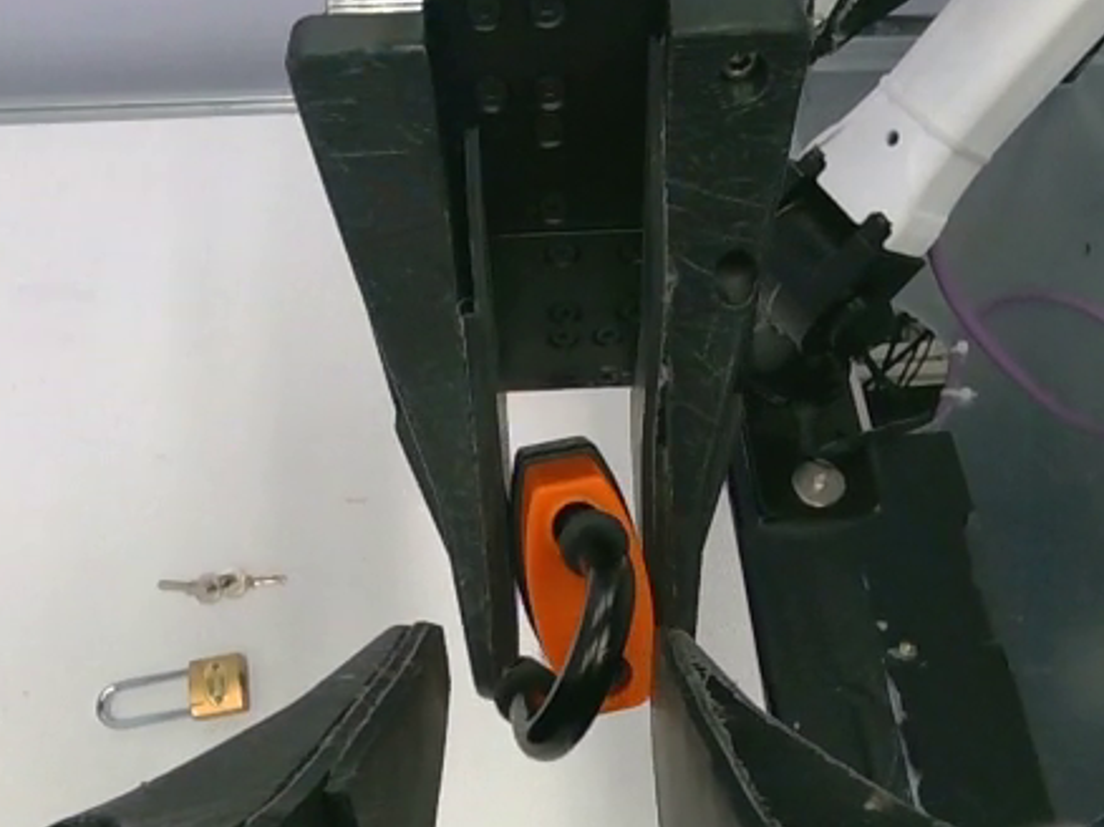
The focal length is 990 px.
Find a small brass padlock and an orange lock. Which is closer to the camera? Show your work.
Small brass padlock: pixel (220, 682), depth ≈ 50.1 cm
Orange lock: pixel (560, 475), depth ≈ 17.5 cm
Comparison: 17.5 < 50.1
Closer to the camera: orange lock
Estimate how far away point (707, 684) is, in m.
0.114
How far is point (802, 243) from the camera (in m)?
0.471
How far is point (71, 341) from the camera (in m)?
0.592
